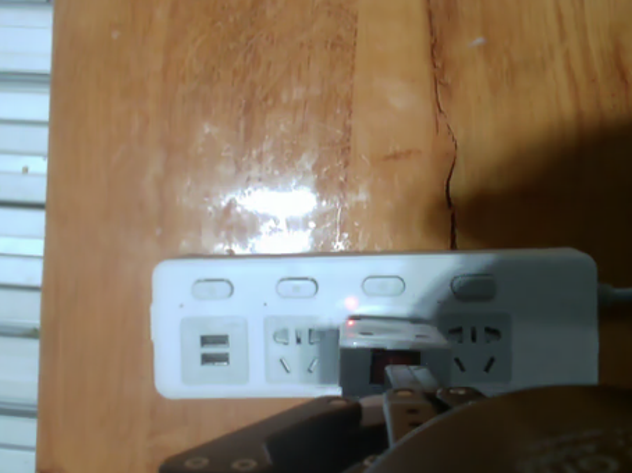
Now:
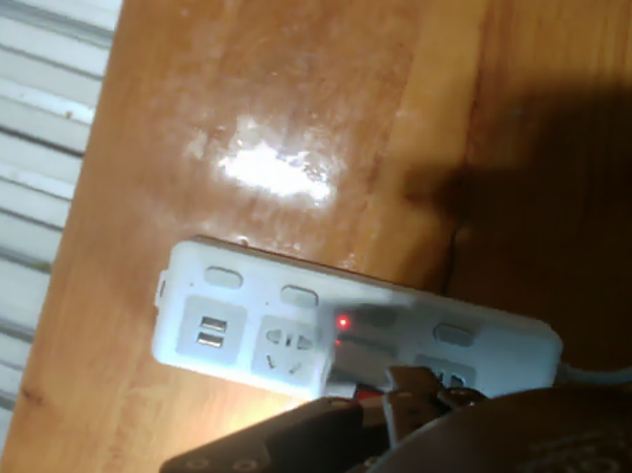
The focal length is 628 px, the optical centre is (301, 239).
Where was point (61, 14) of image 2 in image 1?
out of view
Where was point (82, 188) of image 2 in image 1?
[51, 238]
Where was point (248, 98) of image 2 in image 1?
[198, 102]
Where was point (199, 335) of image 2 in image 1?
[203, 358]
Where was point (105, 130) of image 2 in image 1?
[61, 173]
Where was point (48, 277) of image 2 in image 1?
[38, 341]
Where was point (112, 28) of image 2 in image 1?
[47, 70]
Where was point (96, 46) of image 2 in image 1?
[37, 93]
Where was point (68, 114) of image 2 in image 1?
[25, 169]
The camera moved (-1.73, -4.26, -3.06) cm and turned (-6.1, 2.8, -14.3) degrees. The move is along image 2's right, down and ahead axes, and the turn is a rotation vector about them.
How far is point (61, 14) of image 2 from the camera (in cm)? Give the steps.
In image 1: out of view, so can't triangulate
Estimated depth ≈ 36.4 cm
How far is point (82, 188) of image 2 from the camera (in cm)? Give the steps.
In image 1: (51, 238)
Lens distortion: small
With the camera's turn undone = (51, 238) rotated by (6.1, -2.8, 14.3) degrees = (29, 103)
Parallax in y = 103 − 188 = -85 px
Pixels from centre = 103 − 239 = -136 px
Depth = (focal length × move down − pixels from centre × move ahead) / parallax = (628 × (-4.26) − (-136) × (-3.06)) / (-85) = (-2675.28 − 416.16) / (-85) = -3091.44 / (-85) = 36.4 cm
